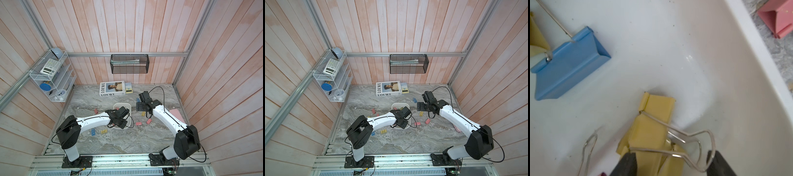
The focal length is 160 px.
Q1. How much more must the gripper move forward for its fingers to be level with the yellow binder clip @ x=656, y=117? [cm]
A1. 1.9 cm

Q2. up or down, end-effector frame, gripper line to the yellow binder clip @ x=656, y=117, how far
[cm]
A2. up by 1.0 cm

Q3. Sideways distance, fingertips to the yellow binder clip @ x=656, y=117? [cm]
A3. left by 1.0 cm

